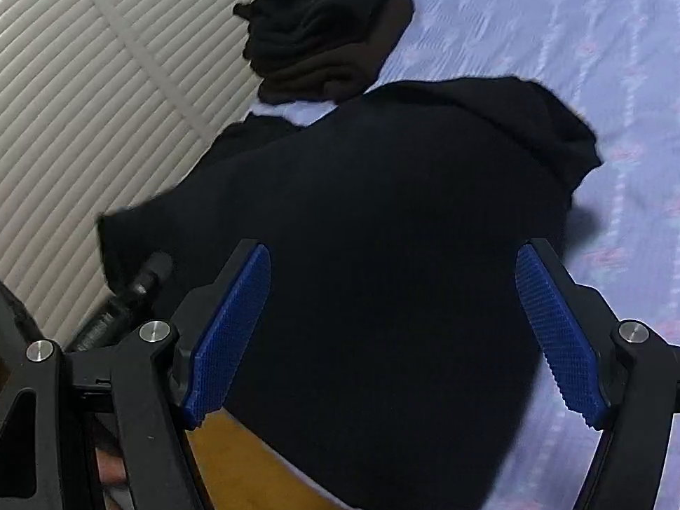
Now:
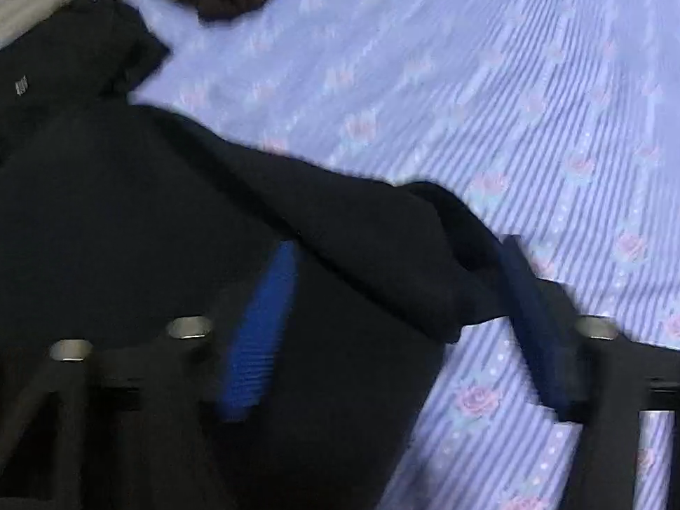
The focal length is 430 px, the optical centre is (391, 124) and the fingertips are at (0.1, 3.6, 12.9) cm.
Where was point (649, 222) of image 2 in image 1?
out of view
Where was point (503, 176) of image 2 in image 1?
[581, 106]
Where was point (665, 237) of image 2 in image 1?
out of view
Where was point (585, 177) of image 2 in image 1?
[640, 78]
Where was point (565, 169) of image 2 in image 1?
[624, 80]
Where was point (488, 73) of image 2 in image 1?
[550, 46]
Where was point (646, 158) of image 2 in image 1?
out of view
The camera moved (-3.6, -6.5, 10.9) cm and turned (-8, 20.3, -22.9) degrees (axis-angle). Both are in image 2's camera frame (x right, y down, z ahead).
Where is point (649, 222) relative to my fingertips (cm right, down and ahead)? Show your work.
Match in image 1: out of view, so can't triangulate
Depth ≈ 26.1 cm
Right of the camera ≈ 18.4 cm
Down from the camera ≈ 7.0 cm
Offset = (right, down, depth) - fingertips = (18.4, 7.0, 26.1) - (0.1, 3.6, 12.9) = (18.3, 3.4, 13.2) cm
Between the fingers? no
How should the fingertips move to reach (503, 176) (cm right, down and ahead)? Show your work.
Match in image 1: (581, 106)
Lens distortion: noticeable, but triangulation still works here
With the camera's turn undone = (581, 106) rotated by (8, -20.3, 22.9) degrees = (426, 91)
Shift in y = 91 - 176 = -85 px
Pixels from centre = 91 - 124 = -33 px
Depth = (focal length · move down - pixels from centre · move ahead) / shift = (430 · (-6.5) - (-33) · 10.9) / (-85) = (-2795 - (-359.7)) / (-85) = -2435.3 / (-85) = 28.7 cm
Right of the camera ≈ 7.7 cm
Down from the camera ≈ 3.6 cm
Offset = (right, down, depth) - fingertips = (7.7, 3.6, 28.7) - (0.1, 3.6, 12.9) = (7.6, 0.0, 15.8) cm
Between the fingers? no
